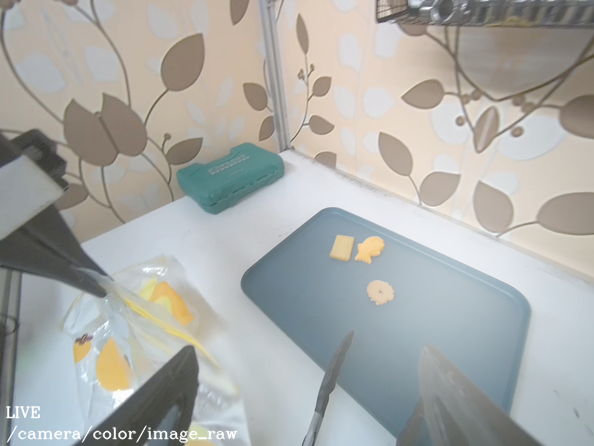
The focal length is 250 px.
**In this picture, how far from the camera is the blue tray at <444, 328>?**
340 millimeters

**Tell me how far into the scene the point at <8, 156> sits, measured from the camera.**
121 millimeters

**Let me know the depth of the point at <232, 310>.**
406 millimeters

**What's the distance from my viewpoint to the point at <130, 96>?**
596 millimeters

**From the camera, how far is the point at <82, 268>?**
202 millimeters

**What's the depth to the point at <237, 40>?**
698 millimeters

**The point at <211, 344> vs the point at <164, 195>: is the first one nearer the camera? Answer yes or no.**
Yes

